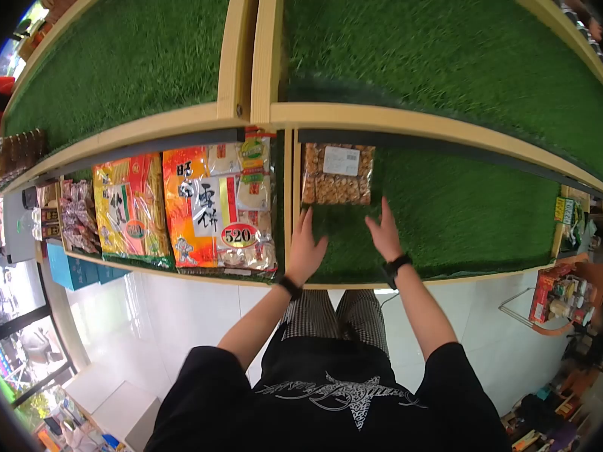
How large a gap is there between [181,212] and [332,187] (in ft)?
1.329

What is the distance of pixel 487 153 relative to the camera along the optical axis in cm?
52.8

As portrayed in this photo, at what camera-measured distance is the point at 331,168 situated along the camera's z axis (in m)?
0.520

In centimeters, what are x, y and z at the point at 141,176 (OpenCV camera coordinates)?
(-49.1, -14.7, 57.2)

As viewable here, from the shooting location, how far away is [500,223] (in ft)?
1.911

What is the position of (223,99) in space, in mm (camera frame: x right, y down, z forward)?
(-64, -102, 159)

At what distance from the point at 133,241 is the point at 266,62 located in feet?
2.434

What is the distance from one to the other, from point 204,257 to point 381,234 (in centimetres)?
45.5

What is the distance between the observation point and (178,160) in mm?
541

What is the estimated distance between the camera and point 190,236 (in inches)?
22.76

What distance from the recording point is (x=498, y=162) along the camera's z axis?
0.529 meters

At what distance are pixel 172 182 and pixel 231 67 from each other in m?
0.504

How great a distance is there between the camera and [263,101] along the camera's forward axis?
0.161 meters

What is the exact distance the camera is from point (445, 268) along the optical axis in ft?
2.034

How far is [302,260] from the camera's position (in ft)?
1.423

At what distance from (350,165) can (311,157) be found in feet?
0.304

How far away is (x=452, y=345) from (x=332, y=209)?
44.0 centimetres

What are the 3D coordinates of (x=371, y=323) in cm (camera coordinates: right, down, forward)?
(23.0, 32.6, 69.2)
